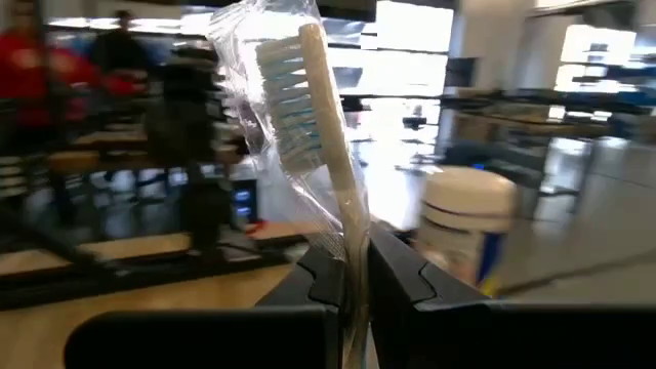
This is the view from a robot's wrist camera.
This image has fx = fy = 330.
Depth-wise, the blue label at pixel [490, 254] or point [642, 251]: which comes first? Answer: The blue label at pixel [490, 254].
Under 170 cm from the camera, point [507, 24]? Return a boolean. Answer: False
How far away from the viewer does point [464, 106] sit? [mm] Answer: 3862 mm.
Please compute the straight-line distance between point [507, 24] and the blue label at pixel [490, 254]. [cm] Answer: 419.5 cm.
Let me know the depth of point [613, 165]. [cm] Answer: 383.4 cm.
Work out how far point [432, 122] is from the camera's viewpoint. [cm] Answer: 474.7 cm.
